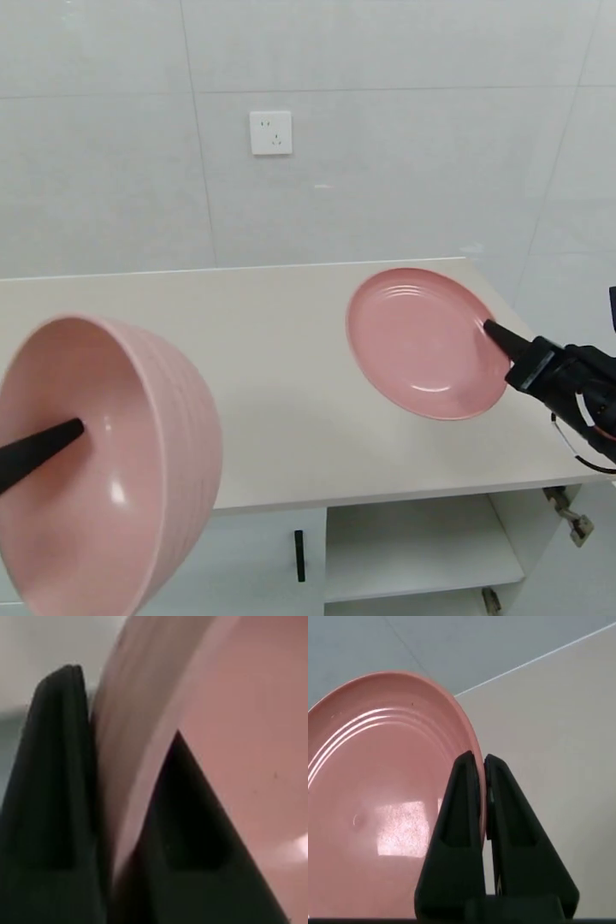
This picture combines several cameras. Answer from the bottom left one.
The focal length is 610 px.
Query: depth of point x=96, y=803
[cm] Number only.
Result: 8.8
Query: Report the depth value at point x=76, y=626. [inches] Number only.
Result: 25.3
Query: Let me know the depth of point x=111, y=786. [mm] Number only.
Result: 85
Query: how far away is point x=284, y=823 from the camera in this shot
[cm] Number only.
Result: 17.7
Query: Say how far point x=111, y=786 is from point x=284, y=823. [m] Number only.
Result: 0.101
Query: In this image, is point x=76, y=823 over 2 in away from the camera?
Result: Yes.
